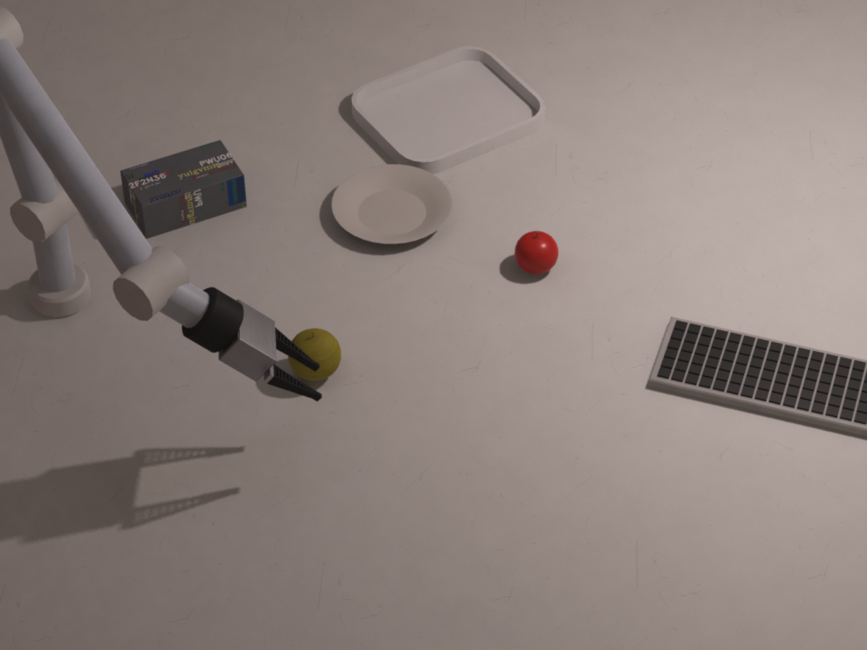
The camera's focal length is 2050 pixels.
What distance separates the box @ (x=183, y=188) from the camera?

In this image, the depth of the box @ (x=183, y=188) is roughly 2.96 m.

I want to know how far the plate @ (x=391, y=204) is from the camera.

Measured from the camera, the plate @ (x=391, y=204) is 3.02 m away.

Tell me if the keyboard @ (x=763, y=375) is nearer to the camera than 2 m. Write 1 for yes and 0 for no.

0

Depth of the surface at (x=741, y=334) from the viewer?

The depth of the surface at (x=741, y=334) is 2.81 m.

distance from camera to the surface at (x=671, y=360)?

The camera depth at the surface at (x=671, y=360) is 2.77 m.

